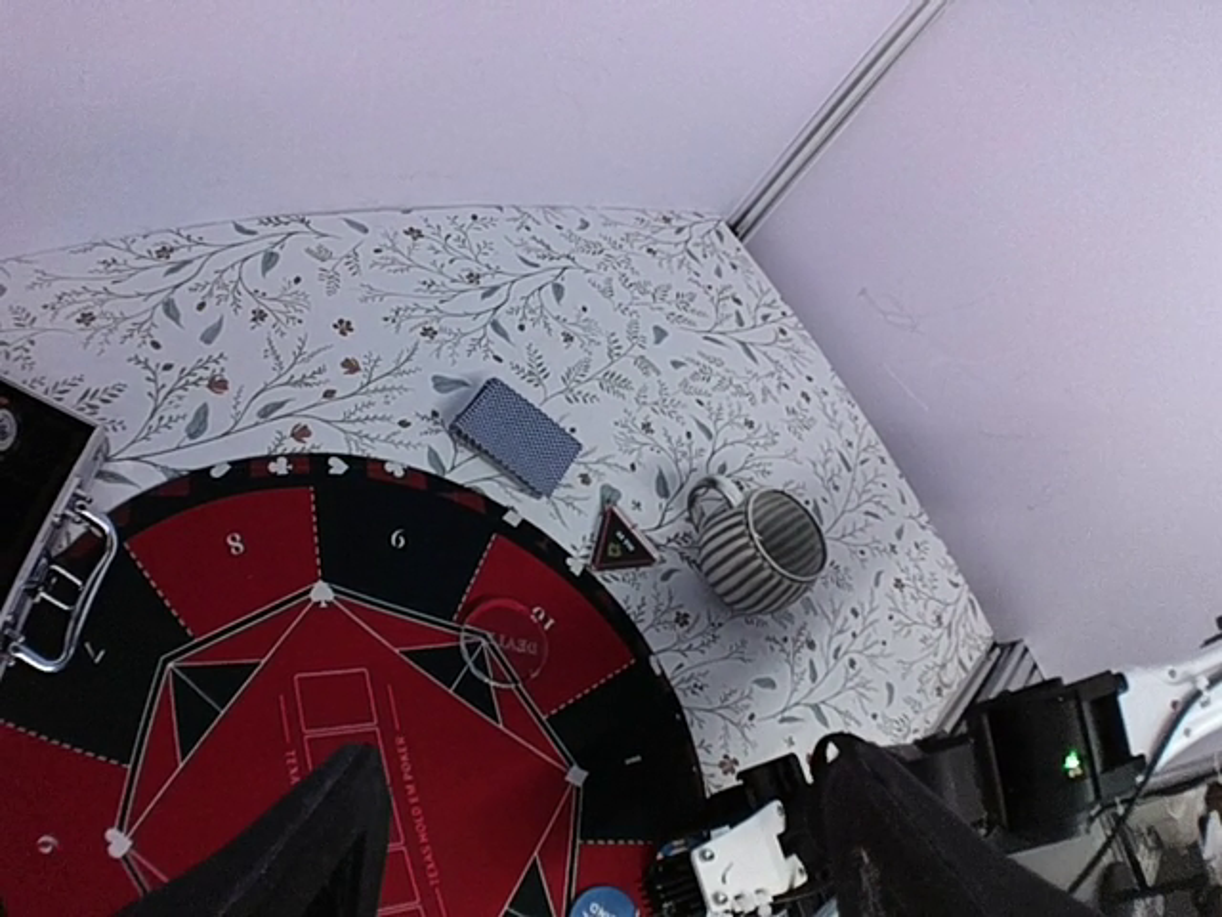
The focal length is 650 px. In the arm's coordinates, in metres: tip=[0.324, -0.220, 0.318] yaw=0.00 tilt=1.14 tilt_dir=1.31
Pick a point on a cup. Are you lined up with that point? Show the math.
Cup: at (760, 554)
Spot straight below the gripper: (347, 820)
Gap right in the picture ≈ 0.258 m
Gap up in the picture ≈ 0.203 m
Picture right, in the arm's axes = (cos(yaw), sin(yaw)) = (cos(0.00), sin(0.00)) = (1.000, 0.000)
Picture up, in the arm's axes = (-sin(yaw), cos(yaw)) = (0.000, 1.000)
Move = gap right · picture right + gap up · picture up = 0.258 · (1.000, 0.000) + 0.203 · (0.000, 1.000) = (0.258, 0.203) m
Goal = tip + move = (0.324, -0.220) + (0.258, 0.203) = (0.582, -0.017) m
Distance to move = √(0.258² + 0.203²) = 0.328 m
Lined up (within 0.02 m)? 0.328 ≥ 0.02, so no
